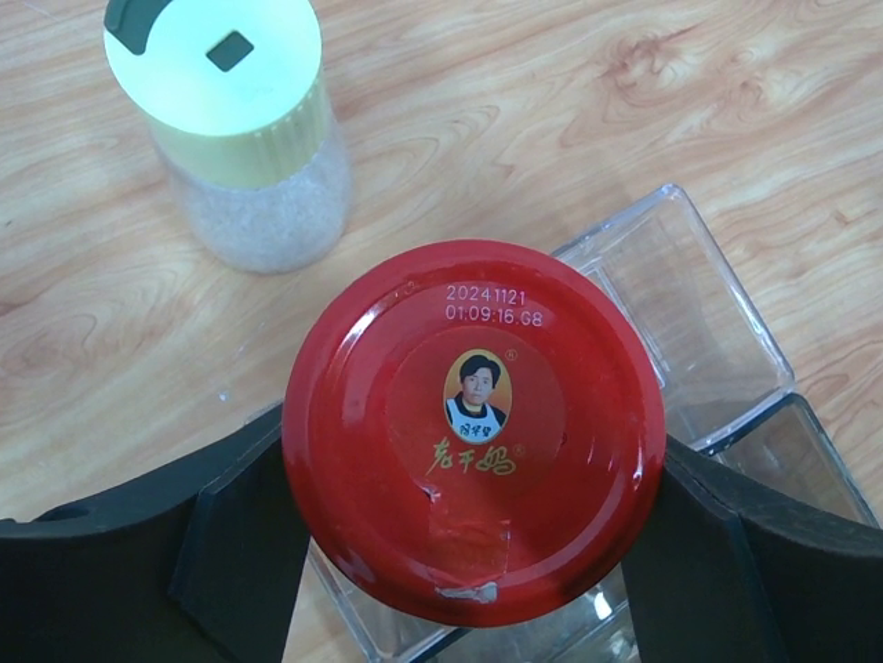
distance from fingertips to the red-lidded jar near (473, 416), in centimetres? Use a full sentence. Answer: From the fingertips, the distance to the red-lidded jar near (473, 416) comes to 5 cm.
